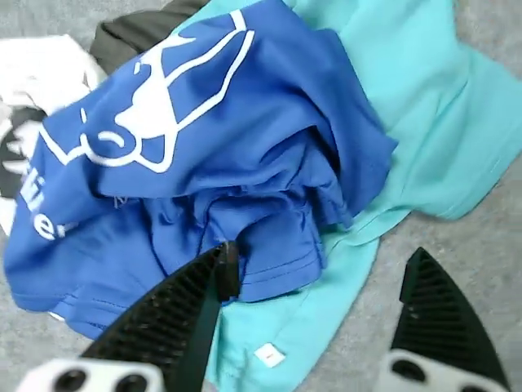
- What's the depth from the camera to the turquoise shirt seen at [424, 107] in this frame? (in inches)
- Somewhere near 10.3 inches.
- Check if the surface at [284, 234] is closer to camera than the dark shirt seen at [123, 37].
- Yes.
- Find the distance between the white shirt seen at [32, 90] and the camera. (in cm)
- Looks like 27.7 centimetres.
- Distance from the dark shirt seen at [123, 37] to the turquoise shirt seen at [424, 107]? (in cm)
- The distance is about 22.5 centimetres.
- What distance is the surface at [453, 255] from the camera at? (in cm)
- Maybe 25.8 centimetres.
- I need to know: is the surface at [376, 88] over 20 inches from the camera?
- No.
